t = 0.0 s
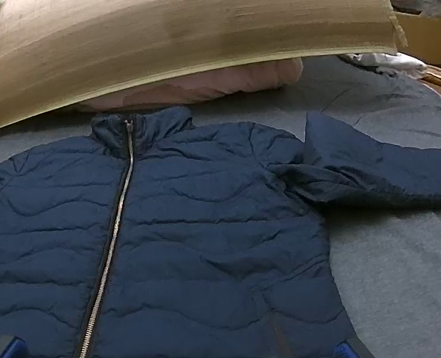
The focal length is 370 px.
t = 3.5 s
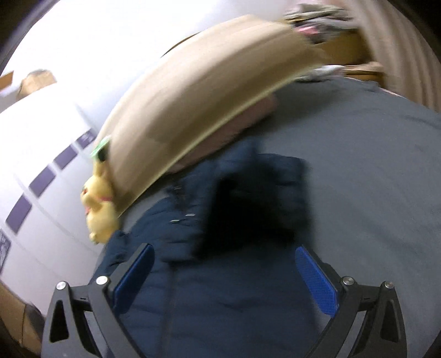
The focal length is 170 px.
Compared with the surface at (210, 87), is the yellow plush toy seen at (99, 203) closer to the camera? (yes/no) no
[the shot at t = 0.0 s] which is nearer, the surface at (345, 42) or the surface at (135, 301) the surface at (135, 301)
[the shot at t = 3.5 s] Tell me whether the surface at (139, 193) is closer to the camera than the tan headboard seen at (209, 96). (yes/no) no
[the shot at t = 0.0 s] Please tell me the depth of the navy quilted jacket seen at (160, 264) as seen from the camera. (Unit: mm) roughly 347 millimetres
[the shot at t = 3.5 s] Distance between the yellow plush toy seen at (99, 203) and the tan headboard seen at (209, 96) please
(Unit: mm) roughly 571 millimetres
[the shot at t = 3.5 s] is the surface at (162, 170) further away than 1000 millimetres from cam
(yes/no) no
